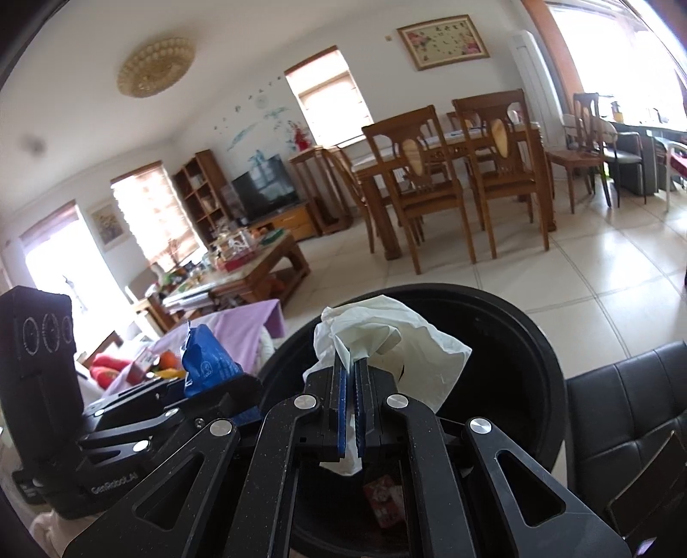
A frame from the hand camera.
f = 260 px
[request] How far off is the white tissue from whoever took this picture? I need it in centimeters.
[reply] It's about 13cm away.
